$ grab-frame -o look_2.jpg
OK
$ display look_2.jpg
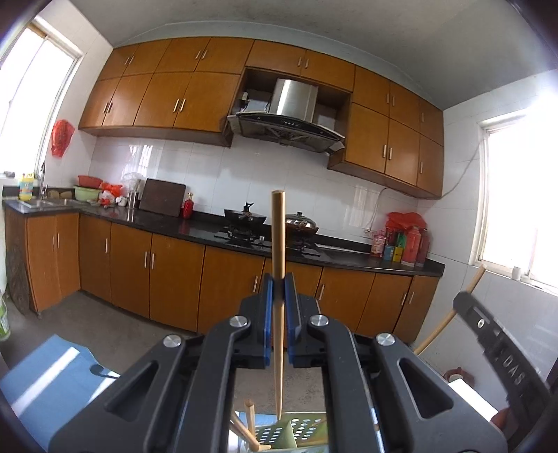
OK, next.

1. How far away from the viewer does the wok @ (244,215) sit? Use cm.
137 cm
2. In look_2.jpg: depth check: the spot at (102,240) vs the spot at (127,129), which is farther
the spot at (127,129)
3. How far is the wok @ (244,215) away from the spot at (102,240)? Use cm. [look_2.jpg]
109 cm
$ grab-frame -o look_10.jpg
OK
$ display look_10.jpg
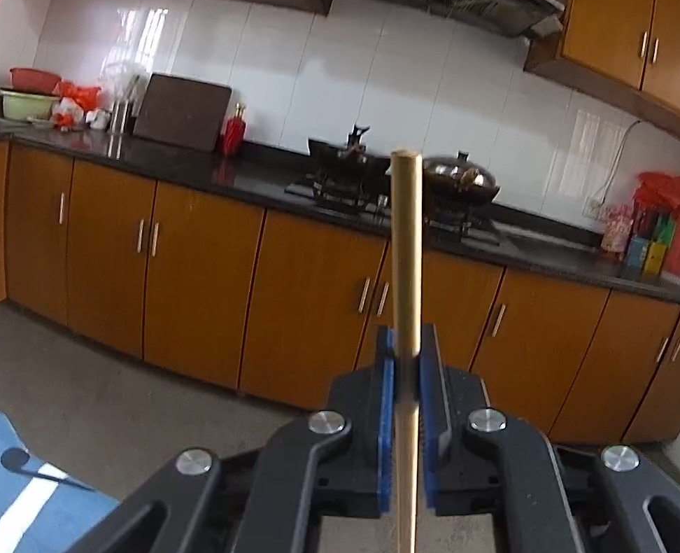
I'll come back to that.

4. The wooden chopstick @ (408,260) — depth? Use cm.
9 cm
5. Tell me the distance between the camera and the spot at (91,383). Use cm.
131 cm
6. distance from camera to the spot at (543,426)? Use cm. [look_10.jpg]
142 cm
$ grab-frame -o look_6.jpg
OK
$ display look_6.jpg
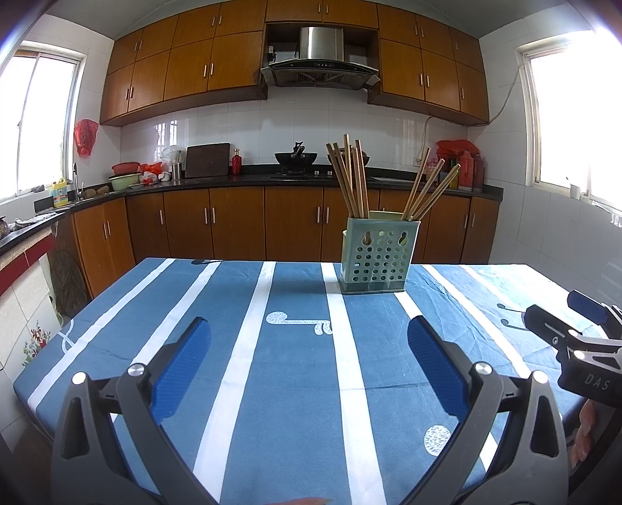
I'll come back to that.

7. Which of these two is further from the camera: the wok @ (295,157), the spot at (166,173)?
the spot at (166,173)
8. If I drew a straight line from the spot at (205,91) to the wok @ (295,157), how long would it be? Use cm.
89 cm
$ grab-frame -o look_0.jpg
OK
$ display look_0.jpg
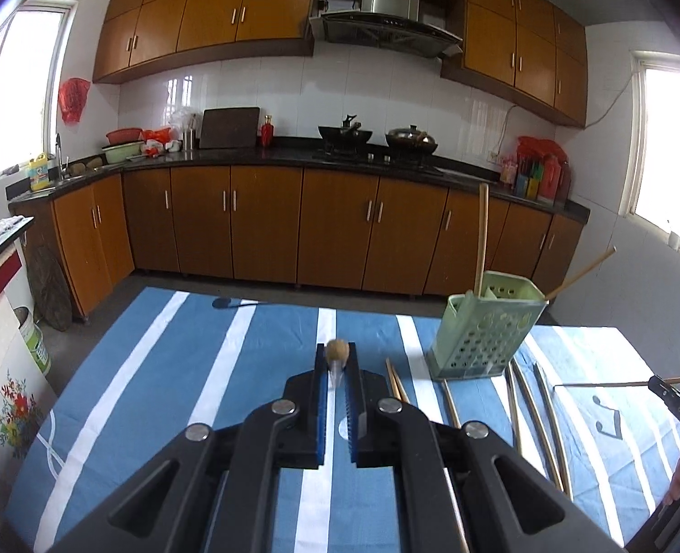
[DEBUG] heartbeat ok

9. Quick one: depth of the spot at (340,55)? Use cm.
143 cm
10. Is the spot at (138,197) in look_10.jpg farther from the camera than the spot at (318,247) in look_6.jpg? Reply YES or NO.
NO
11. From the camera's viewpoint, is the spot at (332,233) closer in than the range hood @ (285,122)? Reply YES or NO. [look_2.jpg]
NO
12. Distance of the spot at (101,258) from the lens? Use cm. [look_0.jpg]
115 cm
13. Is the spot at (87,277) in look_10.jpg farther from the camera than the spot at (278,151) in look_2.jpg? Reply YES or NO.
NO
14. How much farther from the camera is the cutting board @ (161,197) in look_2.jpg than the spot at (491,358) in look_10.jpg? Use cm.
31 cm
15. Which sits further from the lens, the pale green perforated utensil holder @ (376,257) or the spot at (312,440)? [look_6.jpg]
the pale green perforated utensil holder @ (376,257)
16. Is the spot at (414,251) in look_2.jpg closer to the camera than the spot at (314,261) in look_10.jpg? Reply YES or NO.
NO
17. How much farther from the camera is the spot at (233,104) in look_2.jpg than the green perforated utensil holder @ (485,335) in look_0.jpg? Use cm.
107 cm
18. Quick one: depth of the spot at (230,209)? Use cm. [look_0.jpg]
136 cm
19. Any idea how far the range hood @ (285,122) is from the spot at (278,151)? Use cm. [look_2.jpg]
47 cm
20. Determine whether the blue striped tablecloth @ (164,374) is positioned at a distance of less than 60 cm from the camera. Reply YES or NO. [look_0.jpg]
YES
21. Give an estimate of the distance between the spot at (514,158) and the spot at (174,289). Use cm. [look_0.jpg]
250 cm
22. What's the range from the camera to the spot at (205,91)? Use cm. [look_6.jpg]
135 cm
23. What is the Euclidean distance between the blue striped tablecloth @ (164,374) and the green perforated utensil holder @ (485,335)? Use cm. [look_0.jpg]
41 cm
